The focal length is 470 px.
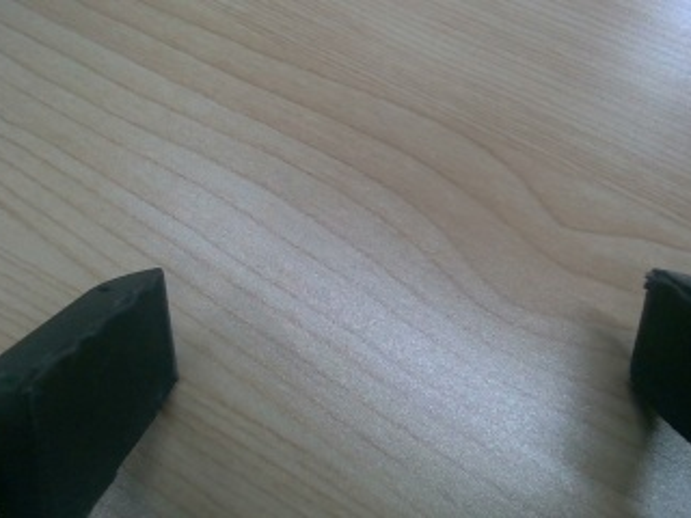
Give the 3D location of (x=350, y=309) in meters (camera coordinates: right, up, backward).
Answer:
(0.001, -0.011, -0.103)

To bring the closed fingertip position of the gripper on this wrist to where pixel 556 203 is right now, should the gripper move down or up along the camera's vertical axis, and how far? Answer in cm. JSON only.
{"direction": "up", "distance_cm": 2.0}

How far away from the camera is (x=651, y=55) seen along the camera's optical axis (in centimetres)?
13.5

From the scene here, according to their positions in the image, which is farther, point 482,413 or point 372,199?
point 372,199

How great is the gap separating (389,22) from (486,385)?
4.38 inches

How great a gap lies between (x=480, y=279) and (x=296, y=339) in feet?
0.141

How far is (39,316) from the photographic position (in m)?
0.105

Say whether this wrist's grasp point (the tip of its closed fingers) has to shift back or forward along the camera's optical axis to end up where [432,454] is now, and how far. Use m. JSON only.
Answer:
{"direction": "back", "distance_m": 0.022}

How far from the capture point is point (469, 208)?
114mm

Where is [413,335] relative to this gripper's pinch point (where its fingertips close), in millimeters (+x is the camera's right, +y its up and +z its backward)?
(2, -10, 12)

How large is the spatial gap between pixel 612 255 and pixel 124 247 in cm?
11.4

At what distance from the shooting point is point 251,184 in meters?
0.118

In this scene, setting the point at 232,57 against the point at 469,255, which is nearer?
the point at 469,255

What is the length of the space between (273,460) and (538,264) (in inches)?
2.81

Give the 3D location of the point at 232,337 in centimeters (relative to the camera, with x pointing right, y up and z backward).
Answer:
(-2.4, -1.7, -10.1)

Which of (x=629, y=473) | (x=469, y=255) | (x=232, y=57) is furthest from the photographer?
(x=232, y=57)

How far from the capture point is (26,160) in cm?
12.3

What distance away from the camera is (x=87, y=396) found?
6.4 cm

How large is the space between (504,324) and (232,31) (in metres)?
0.117

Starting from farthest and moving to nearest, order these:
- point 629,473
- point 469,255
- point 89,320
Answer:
point 469,255
point 629,473
point 89,320

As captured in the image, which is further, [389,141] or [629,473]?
[389,141]

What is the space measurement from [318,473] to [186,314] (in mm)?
44

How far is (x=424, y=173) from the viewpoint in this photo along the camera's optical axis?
0.119 meters

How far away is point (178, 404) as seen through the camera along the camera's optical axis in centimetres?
9.6

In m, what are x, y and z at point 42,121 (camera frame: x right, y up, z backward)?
(-0.082, 0.037, -0.129)

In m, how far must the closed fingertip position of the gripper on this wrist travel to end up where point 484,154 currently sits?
0.042

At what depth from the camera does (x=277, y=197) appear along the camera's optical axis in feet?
0.383
